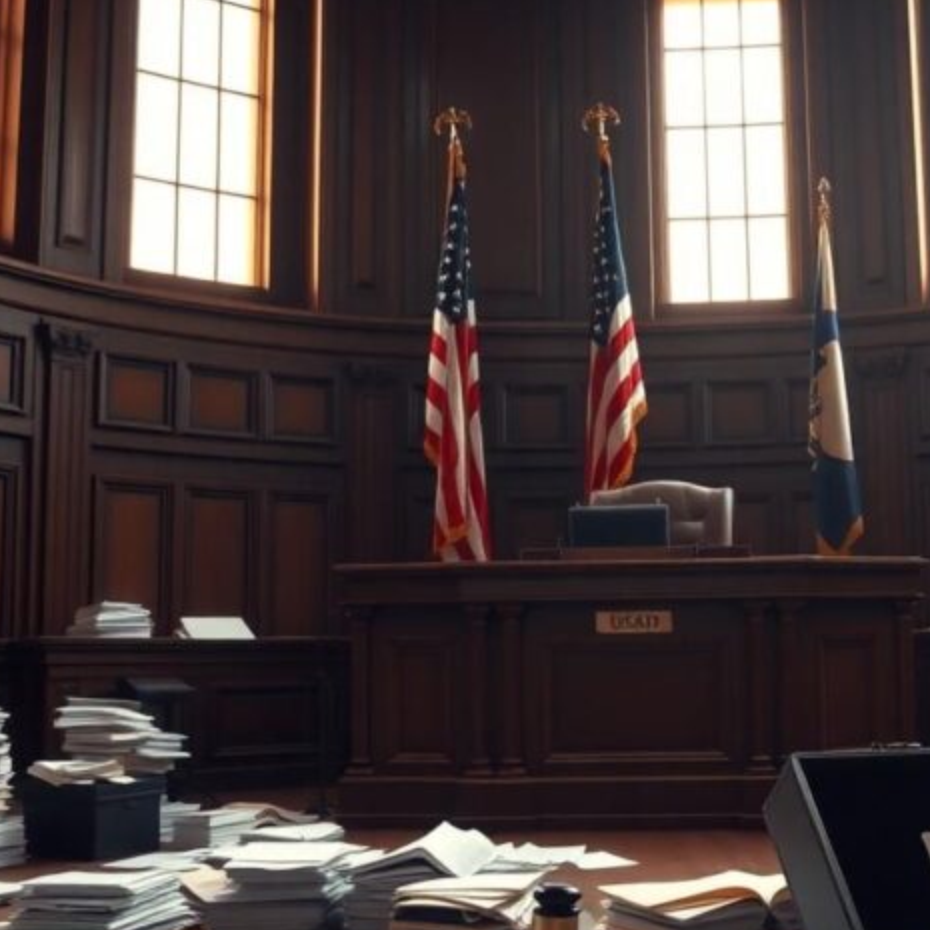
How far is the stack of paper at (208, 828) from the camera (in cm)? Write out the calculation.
Opposite edges: (172, 833), (256, 823)
Real size ≈ 28.6 cm
Size in the image = √((256 − 172)² + (833 − 823)²) = 85 px
Focal length ≈ 1210 px
Depth = focal length × real size / size in the image = 1210 × 28.6 / 85 = 407.1 cm
